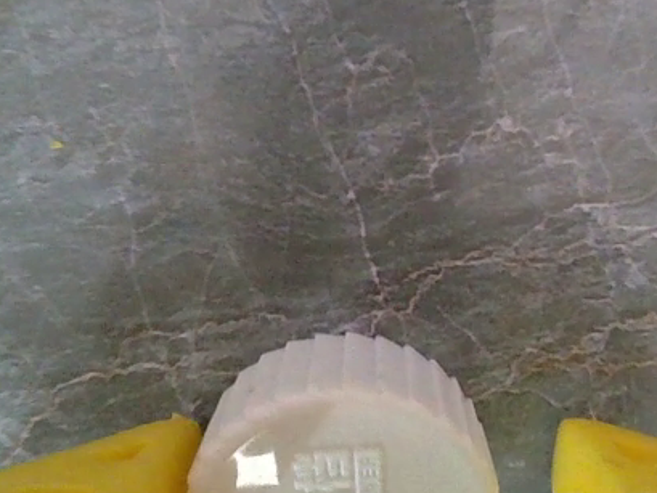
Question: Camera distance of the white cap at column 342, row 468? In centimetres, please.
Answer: roughly 7.9 centimetres

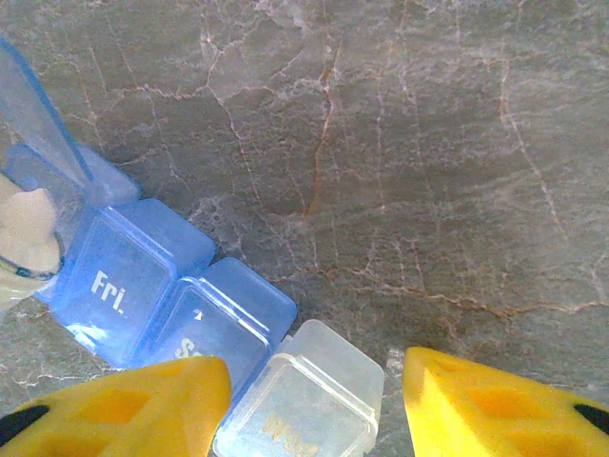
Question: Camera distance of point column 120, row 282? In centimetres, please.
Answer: roughly 9.0 centimetres

